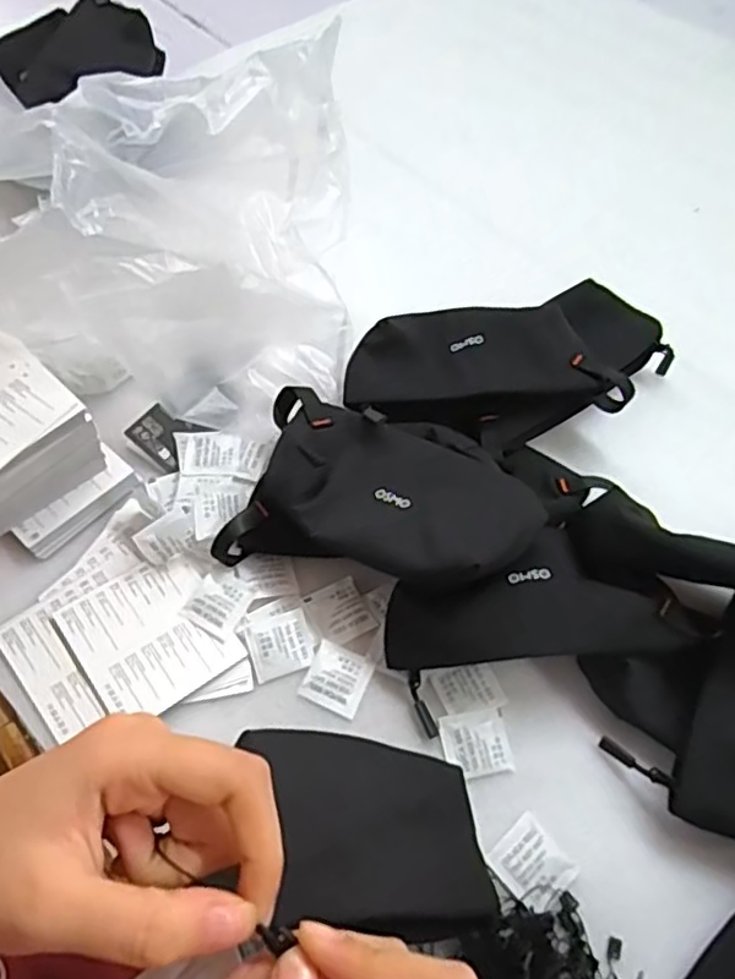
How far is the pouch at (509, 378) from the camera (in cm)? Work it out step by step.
Edges: (344, 403), (667, 344)
Actual size ≈ 26.8 cm
Size in the image = √((667 - 344)² + (403 - 344)²) = 328 px
Focal length ≈ 710 px
Distance = focal length · actual size / size in the image = 710 · 26.8 / 328 = 58.0 cm
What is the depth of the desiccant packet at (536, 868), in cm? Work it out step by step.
Edges: (503, 835), (562, 894)
Actual size ≈ 4.9 cm
Size in the image = √((562 - 503)² + (894 - 835)²) = 83 px
Distance = focal length · actual size / size in the image = 710 · 4.9 / 83 = 41.9 cm
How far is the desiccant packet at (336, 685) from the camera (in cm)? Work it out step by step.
Edges: (350, 650), (324, 709)
Actual size ≈ 4.2 cm
Size in the image = √((350 - 324)² + (709 - 650)²) = 64 px
Distance = focal length · actual size / size in the image = 710 · 4.2 / 64 = 46.6 cm
